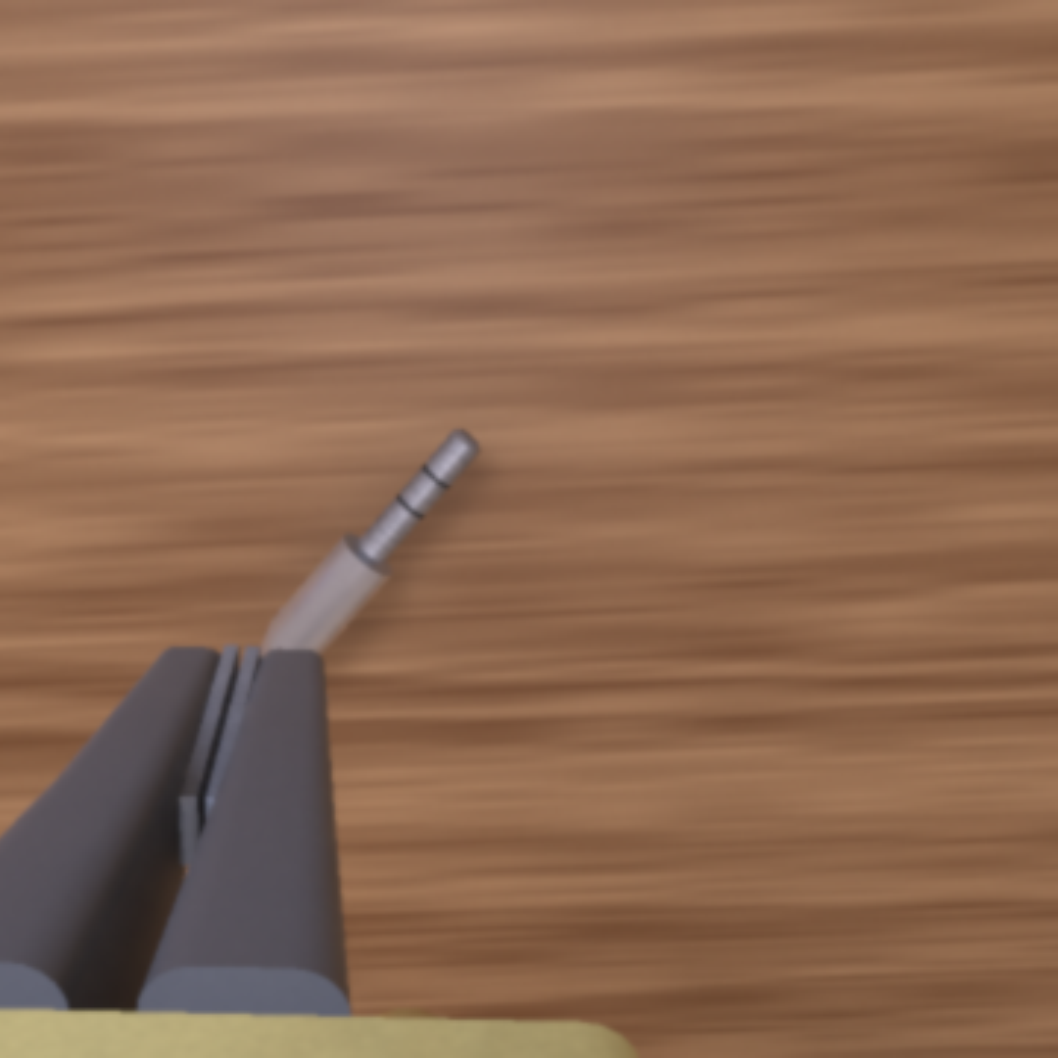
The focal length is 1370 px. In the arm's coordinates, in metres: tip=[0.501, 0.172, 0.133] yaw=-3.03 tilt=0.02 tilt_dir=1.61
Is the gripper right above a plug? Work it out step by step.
Plug: pixel (365, 556)
Going straight down, the gripper lands at: (317, 376)
Error right in the image ≈ 0.009 m
Error up in the image ≈ -0.032 m
Image right, in the arm's axes = (cos(yaw), sin(yaw)) = (cos(-3.03), sin(-3.03)) = (-0.994, -0.111)
Image up, in the arm's axes = (-sin(yaw), cos(yaw)) = (0.111, -0.994)
Move = error right × image right + error up × image up = 0.009 × (-0.994, -0.111) + (-0.032) × (0.111, -0.994) = (-0.012, 0.031) m
New position = tip + move = (0.501, 0.172) + (-0.012, 0.031) = (0.489, 0.203) m
Distance to move = √((-0.012)² + 0.031²) = 0.033 m
Lined up (within 0.02 m)? 0.033 ≥ 0.02, so no
